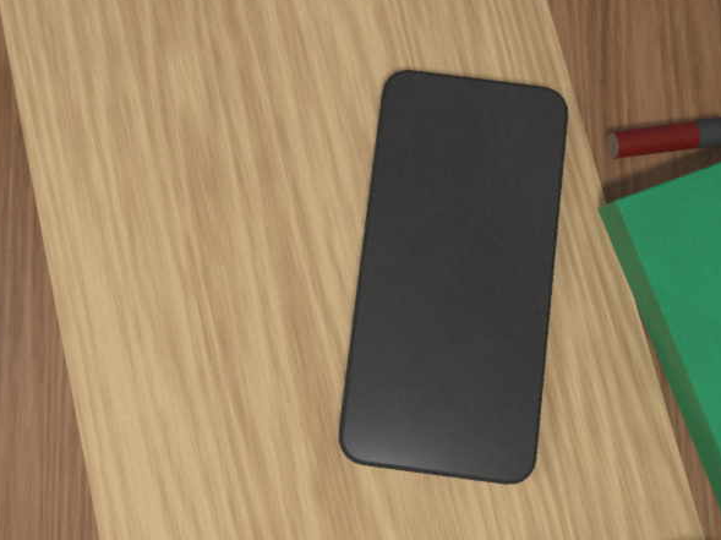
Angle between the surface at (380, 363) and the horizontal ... 0°
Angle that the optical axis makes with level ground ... 85°
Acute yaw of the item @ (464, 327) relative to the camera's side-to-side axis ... 83°
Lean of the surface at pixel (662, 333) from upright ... 0°
